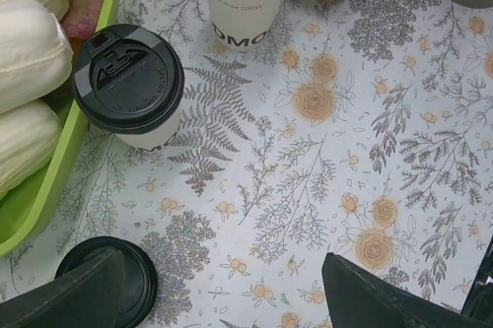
Operator: Is the 5 centimeters finger gap too small to fit the black lid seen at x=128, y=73?
1. Yes 2. No
Robot: 1
Operator: Toward which side of the frame must the cup be moved to get to the black lid? Pick left or right.
1. right 2. left
Robot: 2
Operator: In the image, to move the black lid to the cup, is the direction down or up?
1. up 2. down
Robot: 1
